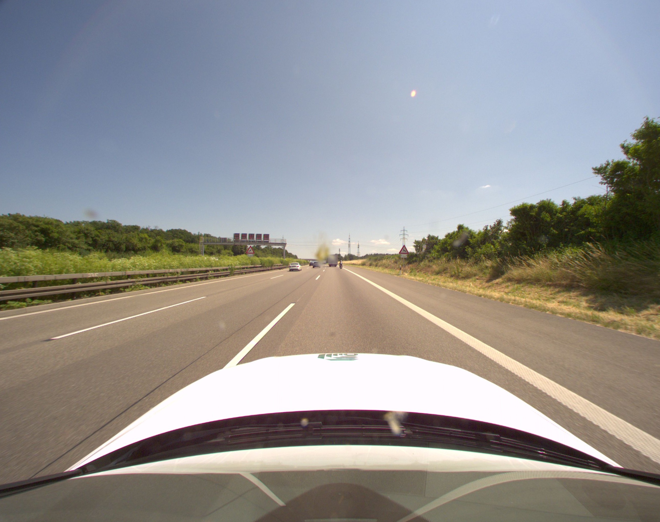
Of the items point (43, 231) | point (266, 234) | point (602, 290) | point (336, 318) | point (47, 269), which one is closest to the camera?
point (336, 318)

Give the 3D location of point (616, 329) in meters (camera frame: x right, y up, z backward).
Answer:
(5.88, -1.43, -5.15)

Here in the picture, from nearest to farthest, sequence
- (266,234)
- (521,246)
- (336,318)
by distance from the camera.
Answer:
(336,318) → (521,246) → (266,234)

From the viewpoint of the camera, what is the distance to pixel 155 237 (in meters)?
51.4

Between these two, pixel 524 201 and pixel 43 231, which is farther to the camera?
pixel 43 231

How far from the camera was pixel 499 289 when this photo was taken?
12504 mm

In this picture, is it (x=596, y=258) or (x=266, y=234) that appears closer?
(x=596, y=258)

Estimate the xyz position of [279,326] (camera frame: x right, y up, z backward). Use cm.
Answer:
(-129, -156, -584)

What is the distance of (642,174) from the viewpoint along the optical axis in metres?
9.78

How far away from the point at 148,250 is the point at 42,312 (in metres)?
49.7

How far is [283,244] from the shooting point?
62800 millimetres

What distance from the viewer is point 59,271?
982 cm

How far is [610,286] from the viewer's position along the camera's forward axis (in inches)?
330

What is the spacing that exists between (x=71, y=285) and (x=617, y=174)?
77.1 feet

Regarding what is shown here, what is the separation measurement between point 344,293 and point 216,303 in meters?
5.42

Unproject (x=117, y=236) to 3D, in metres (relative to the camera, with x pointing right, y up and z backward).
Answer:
(-36.54, 3.83, -41.61)

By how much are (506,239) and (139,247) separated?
5703 cm

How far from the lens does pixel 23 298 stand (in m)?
8.44

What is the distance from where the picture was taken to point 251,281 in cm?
1981

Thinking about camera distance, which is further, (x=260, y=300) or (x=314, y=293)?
(x=314, y=293)

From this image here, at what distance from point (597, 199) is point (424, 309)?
39.8ft

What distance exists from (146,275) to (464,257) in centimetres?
2415

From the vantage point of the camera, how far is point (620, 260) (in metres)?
9.10
